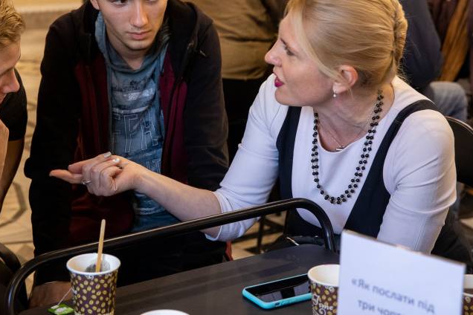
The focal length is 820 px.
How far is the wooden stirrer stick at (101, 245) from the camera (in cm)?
130.4
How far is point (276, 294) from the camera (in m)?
1.438
